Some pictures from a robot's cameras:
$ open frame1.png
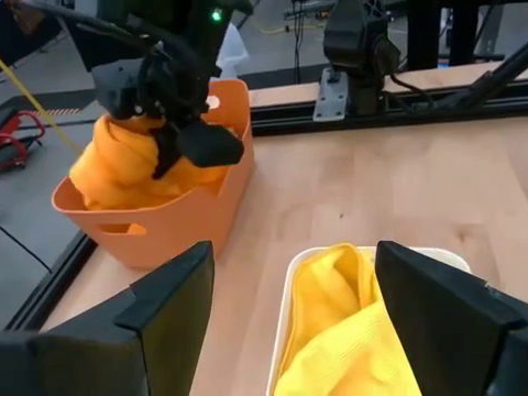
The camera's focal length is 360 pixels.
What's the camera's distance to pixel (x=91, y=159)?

about 37.2 cm

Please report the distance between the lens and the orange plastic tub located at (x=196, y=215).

about 36.6 cm

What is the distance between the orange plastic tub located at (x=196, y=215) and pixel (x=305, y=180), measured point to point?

about 19.2 cm

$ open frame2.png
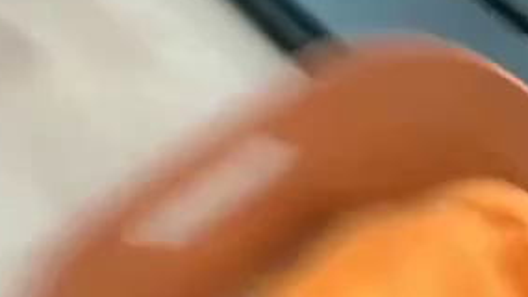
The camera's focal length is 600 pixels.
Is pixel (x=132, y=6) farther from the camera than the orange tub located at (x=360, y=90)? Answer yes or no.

yes

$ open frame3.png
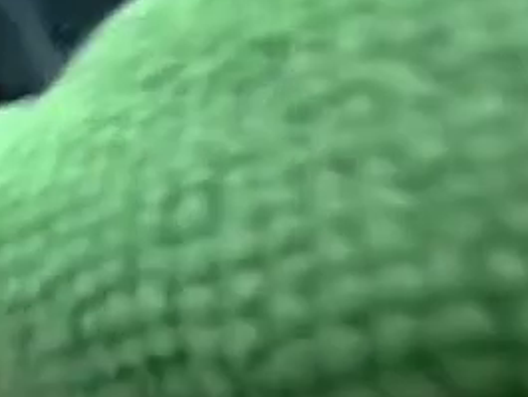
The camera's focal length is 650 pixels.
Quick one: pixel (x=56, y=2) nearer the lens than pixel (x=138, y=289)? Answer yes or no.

no

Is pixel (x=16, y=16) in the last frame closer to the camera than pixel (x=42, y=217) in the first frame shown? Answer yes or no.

yes

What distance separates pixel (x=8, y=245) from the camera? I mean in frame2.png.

about 26.1 cm

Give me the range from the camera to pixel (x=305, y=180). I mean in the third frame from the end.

about 50.3 cm

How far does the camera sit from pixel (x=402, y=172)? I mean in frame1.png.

about 46.8 cm

